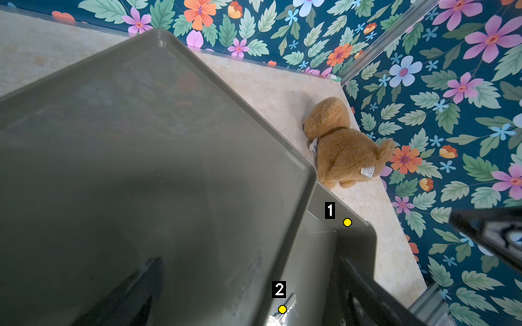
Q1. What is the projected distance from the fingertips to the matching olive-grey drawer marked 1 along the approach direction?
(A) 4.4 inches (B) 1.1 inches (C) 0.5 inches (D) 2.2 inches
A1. (A) 4.4 inches

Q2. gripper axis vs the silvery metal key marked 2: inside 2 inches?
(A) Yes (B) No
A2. (B) No

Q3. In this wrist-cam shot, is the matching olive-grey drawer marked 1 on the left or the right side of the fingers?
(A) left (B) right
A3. (B) right

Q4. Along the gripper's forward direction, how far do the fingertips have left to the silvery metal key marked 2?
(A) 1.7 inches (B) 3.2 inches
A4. (A) 1.7 inches

